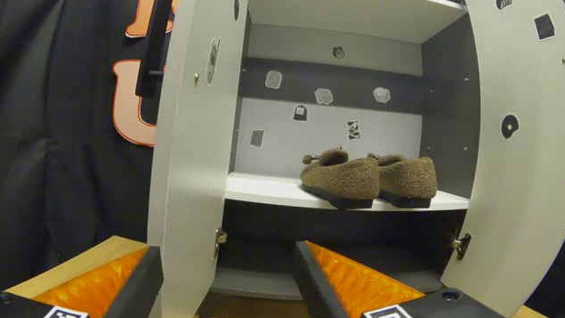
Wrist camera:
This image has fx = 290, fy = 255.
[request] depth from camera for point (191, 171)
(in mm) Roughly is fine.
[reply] 260 mm
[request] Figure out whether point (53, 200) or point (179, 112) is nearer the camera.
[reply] point (179, 112)
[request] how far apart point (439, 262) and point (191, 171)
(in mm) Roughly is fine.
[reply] 606 mm
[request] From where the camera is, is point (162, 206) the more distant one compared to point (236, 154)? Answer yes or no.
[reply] no
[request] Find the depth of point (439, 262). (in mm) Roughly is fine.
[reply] 552 mm
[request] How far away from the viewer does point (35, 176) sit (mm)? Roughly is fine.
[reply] 672 mm
